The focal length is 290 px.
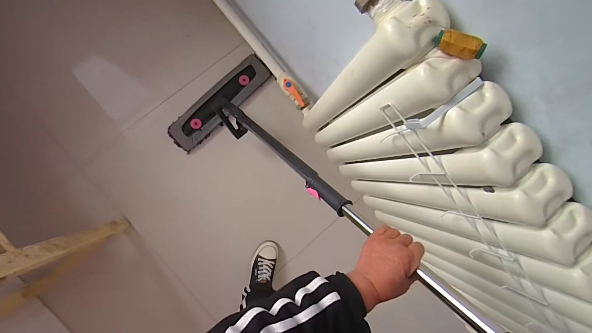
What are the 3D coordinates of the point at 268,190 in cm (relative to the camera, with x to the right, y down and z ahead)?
(-10.6, 9.1, 111.6)

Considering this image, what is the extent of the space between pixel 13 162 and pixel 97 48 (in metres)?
0.77

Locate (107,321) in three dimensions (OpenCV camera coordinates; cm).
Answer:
(-65.8, 54.0, 100.5)

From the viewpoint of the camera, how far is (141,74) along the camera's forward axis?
173.1 cm

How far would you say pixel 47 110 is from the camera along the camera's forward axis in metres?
1.58

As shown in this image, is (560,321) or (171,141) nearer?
(560,321)

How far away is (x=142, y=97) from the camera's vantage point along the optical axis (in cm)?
179.0

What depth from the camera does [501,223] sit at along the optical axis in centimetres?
44.7

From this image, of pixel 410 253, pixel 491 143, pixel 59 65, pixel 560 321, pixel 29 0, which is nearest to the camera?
pixel 491 143

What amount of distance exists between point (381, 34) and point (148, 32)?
1.65 meters

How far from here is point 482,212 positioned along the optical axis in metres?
0.44

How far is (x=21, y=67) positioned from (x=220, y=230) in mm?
1329

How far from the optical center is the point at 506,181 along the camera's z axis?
37.1 cm

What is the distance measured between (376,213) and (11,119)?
1.87 meters

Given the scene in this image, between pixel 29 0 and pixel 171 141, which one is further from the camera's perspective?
pixel 29 0

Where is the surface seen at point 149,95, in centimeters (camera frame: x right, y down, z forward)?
(-91.4, -44.6, 179.7)

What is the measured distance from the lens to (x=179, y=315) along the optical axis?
1038 millimetres

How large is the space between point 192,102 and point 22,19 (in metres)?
0.99

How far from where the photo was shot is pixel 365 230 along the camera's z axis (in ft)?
1.67

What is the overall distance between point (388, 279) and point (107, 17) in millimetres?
1817

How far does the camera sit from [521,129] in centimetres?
37.1

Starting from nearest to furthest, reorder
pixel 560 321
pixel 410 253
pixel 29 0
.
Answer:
1. pixel 410 253
2. pixel 560 321
3. pixel 29 0

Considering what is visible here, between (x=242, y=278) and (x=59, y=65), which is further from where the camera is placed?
(x=59, y=65)
